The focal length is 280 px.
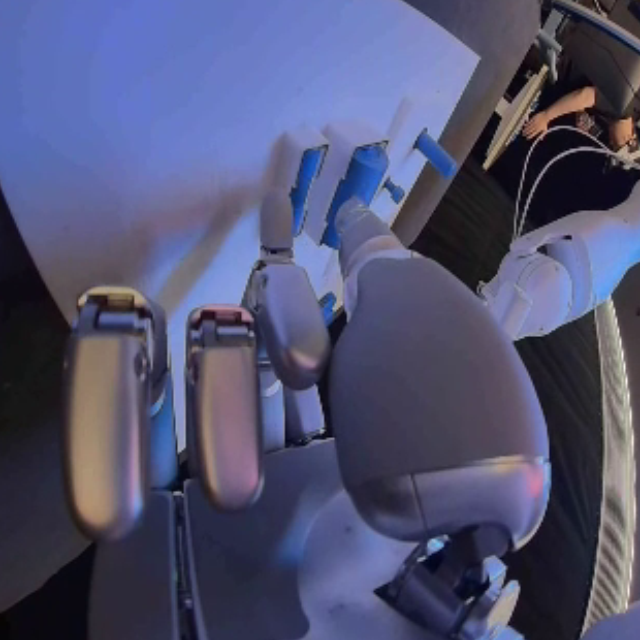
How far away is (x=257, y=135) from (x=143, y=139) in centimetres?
5.0

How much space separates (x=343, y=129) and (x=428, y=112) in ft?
0.460

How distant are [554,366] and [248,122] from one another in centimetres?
203.5

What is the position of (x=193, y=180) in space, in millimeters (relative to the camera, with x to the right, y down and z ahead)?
(-50, -43, 97)

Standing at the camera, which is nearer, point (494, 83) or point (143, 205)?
point (143, 205)

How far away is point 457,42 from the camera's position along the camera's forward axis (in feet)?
0.562

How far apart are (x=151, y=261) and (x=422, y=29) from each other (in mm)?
190

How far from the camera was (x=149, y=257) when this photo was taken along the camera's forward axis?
0.338 ft

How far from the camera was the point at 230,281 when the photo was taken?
16.4cm

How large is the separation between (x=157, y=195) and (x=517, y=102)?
1.756 meters

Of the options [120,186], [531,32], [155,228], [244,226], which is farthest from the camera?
[531,32]

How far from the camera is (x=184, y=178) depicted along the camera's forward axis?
0.093m

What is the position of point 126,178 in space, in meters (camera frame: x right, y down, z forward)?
(-0.064, -0.036, 0.074)

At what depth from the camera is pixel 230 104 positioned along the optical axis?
0.282ft

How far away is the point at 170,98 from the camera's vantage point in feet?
0.221

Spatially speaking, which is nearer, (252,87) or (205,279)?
(252,87)

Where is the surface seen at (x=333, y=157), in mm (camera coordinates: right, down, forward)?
(7, -69, 137)

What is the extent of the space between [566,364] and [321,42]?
2225 mm

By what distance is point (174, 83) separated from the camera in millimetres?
65

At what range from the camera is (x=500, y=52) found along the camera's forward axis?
0.273m

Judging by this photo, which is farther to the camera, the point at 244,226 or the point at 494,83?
the point at 494,83

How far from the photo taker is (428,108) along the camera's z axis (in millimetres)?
212

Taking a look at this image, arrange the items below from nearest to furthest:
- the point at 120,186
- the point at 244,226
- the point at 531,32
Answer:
1. the point at 120,186
2. the point at 244,226
3. the point at 531,32
